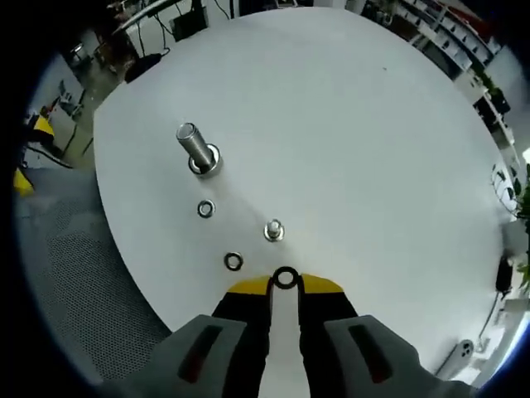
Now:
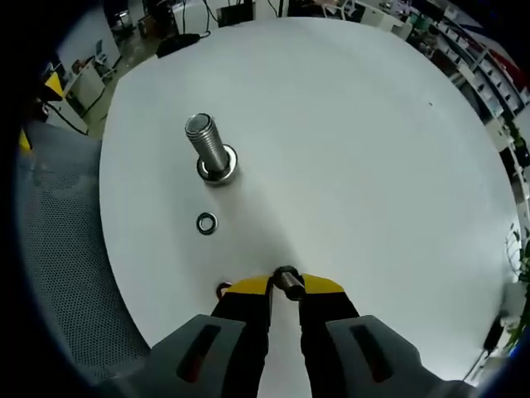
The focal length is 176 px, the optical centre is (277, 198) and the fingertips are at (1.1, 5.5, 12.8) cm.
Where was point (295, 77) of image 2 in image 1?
[256, 73]
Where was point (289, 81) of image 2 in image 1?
[252, 78]
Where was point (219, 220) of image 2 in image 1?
[214, 204]
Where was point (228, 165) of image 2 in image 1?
[213, 159]
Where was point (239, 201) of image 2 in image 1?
[227, 185]
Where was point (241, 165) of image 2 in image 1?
[223, 157]
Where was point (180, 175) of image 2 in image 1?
[176, 176]
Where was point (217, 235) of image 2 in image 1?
[215, 217]
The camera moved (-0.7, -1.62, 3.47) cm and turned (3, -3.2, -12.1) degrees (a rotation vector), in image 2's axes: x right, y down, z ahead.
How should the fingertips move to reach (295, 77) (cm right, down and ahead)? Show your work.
Match in image 1: (256, 73)
Lens distortion: too large to triangulate
Depth by eye: about 20.3 cm
Right of the camera: about 2.5 cm
Down from the camera: about -17.0 cm
From the fingertips = (right, down, depth) - fingertips = (2.5, -17.0, 20.3) - (1.1, 5.5, 12.8) = (1.4, -22.5, 7.5) cm
Between the fingers? no
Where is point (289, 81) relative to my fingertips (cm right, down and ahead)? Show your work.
Match in image 1: (252, 78)
Lens distortion: too large to triangulate
Depth by eye: about 19.9 cm
Right of the camera: about 1.6 cm
Down from the camera: about -15.9 cm
From the fingertips = (right, down, depth) - fingertips = (1.6, -15.9, 19.9) - (1.1, 5.5, 12.8) = (0.5, -21.4, 7.1) cm
Between the fingers? no
